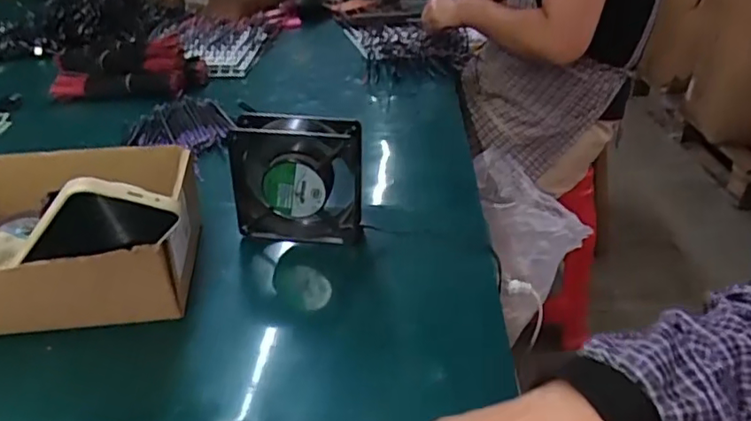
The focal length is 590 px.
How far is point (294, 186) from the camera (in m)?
0.56
